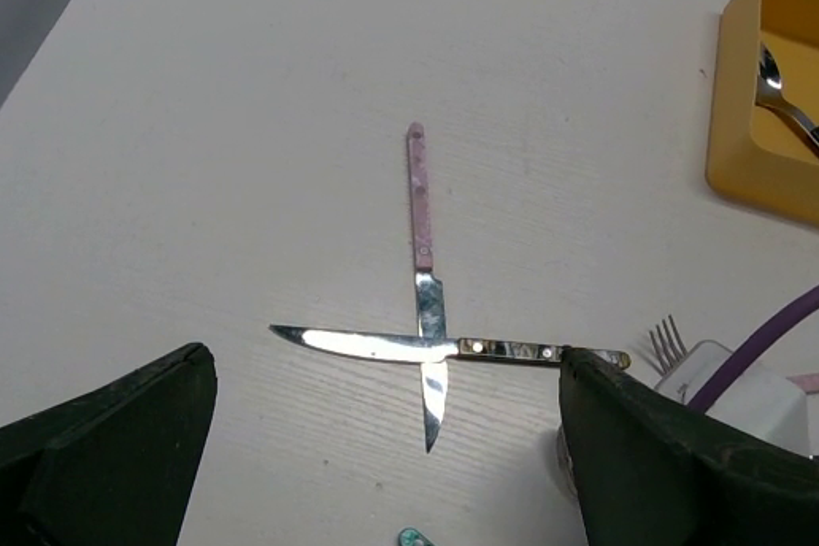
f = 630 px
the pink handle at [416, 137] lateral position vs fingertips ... right 1.0 cm
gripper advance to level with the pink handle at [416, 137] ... 29.6 cm
